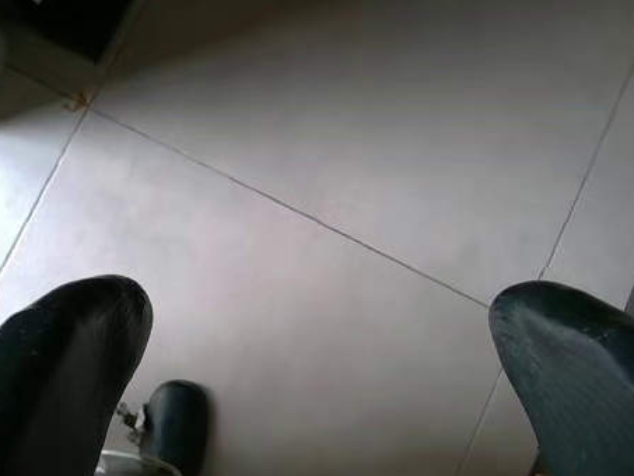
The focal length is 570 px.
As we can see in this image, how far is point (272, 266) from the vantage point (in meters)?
0.647

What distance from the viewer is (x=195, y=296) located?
0.631m

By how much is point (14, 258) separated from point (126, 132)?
7.48 inches

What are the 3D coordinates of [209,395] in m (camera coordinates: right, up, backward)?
(-0.123, -0.178, -0.626)

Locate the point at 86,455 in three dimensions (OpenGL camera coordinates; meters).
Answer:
(-0.032, -0.030, -0.075)

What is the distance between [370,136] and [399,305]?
0.205m

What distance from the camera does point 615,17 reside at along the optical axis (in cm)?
79.8

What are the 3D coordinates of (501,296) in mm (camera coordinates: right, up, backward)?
(32, -10, -100)

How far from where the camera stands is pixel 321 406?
649 millimetres

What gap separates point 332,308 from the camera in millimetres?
657

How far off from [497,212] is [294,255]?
256 mm

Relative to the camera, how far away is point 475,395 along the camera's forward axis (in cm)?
68.4

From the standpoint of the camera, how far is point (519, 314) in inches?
3.59

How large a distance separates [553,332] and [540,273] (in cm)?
66.9

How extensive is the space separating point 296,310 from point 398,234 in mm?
151

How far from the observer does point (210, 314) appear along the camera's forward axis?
2.076ft

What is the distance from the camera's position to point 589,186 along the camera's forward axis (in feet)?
2.381

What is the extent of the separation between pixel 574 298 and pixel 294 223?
22.56 inches
